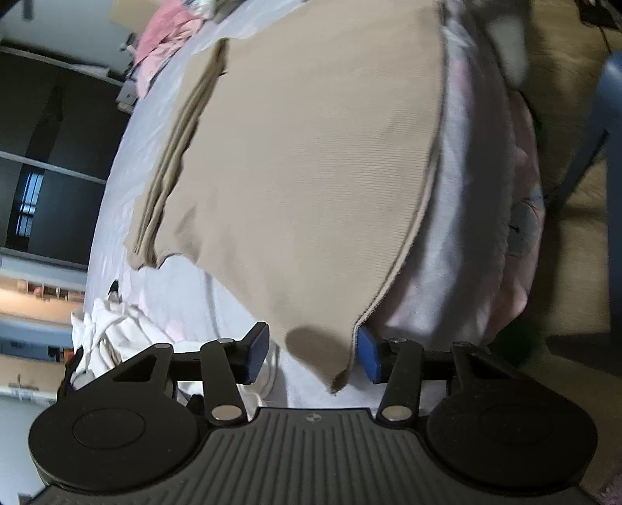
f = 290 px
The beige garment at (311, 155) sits twenty centimetres from the camera.
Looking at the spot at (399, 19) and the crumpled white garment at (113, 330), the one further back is the crumpled white garment at (113, 330).
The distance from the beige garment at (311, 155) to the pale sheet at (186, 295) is twenty centimetres.
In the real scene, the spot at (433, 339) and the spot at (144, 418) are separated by fourteen centimetres, point to point.
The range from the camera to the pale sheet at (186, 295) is thirty centimetres.
